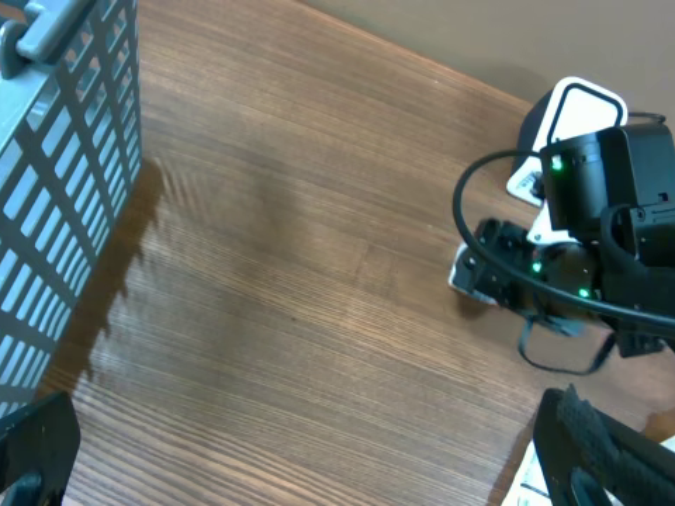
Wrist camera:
please estimate depth for the spot at pixel x=595, y=471
In cm, please. Leave out the unit. 7.9
please estimate depth for the spot at pixel x=0, y=439
In cm, please. Leave out the unit. 6.9
please estimate depth for the spot at pixel x=48, y=401
In cm, please. Leave out the unit. 8.3
